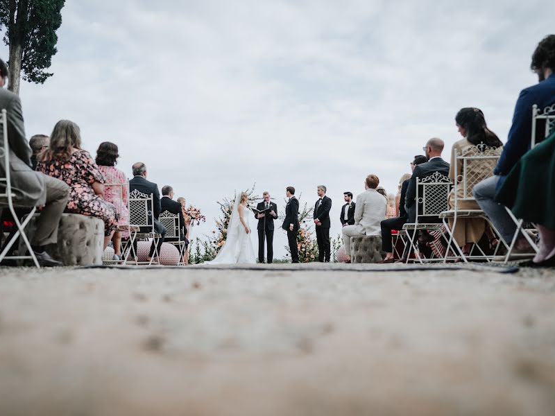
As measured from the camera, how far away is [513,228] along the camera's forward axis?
502 cm

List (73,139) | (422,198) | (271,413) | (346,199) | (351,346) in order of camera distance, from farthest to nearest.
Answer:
(346,199) → (422,198) → (73,139) → (351,346) → (271,413)

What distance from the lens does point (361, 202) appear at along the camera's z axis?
30.7ft

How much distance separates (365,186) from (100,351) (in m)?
8.99

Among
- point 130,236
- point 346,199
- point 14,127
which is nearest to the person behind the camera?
point 14,127

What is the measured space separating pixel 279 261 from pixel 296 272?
1301 cm

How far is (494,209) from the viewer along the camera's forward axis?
16.2 feet

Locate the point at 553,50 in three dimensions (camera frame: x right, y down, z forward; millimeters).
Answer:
(2345, -1342, 4384)

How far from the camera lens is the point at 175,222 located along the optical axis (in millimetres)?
11238

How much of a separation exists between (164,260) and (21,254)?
21.7ft

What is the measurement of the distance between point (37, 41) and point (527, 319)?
58.3 ft

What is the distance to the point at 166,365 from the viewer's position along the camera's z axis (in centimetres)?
102

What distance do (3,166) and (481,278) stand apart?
3.81 meters

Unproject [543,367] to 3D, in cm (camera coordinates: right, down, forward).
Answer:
(51, 31, 100)

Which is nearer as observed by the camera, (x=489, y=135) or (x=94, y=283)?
(x=94, y=283)

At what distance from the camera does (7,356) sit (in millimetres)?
1064

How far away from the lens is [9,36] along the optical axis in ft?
51.6

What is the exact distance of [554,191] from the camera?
3.53m

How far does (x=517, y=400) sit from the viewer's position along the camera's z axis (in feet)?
2.74

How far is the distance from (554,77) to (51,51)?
15811 millimetres

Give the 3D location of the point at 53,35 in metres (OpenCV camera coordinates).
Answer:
(-7.16, -5.53, 16.40)

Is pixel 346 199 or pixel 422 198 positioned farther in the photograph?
pixel 346 199

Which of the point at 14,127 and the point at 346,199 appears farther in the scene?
the point at 346,199
